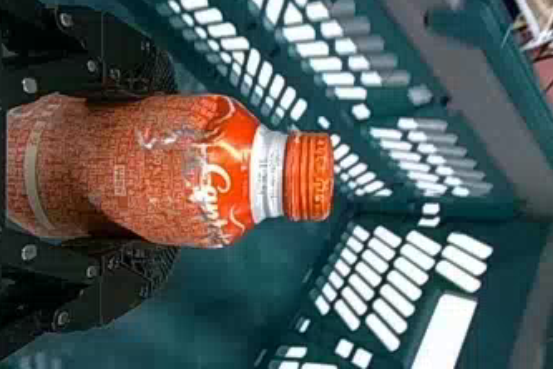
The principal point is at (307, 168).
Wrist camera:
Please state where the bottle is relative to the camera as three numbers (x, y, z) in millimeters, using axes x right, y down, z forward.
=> [-52, 0, 134]
